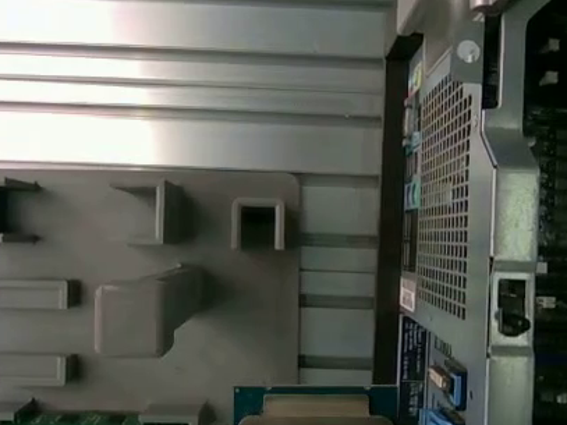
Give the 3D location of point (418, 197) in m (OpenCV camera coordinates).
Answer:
(0.076, -0.009, 0.307)

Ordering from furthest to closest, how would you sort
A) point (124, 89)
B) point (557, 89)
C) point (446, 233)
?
point (124, 89) → point (557, 89) → point (446, 233)

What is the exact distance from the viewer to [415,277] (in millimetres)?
305

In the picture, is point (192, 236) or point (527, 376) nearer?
point (527, 376)

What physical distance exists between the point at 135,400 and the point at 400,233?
19.9cm

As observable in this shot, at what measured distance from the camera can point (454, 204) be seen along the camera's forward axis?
238mm

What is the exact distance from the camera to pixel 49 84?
0.37m

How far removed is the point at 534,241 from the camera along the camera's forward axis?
0.19 metres

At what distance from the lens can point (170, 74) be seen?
367mm

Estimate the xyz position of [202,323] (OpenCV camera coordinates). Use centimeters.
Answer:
(-5.2, 7.2, 35.4)

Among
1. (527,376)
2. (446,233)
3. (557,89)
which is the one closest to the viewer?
(527,376)

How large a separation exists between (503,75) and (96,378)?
296 millimetres

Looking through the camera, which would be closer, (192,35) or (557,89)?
(557,89)

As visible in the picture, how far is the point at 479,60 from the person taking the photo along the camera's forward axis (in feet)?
0.69

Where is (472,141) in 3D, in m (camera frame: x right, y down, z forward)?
(0.075, -0.028, 0.215)

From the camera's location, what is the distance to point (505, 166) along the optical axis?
0.19 m

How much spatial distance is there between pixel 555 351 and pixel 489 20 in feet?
0.73

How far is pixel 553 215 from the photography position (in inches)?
13.34

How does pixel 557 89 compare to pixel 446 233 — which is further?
pixel 557 89

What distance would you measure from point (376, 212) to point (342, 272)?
0.04 m

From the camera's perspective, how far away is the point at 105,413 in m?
0.35

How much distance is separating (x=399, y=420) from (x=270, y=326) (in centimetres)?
21.5

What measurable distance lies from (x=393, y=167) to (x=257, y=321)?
13.1cm
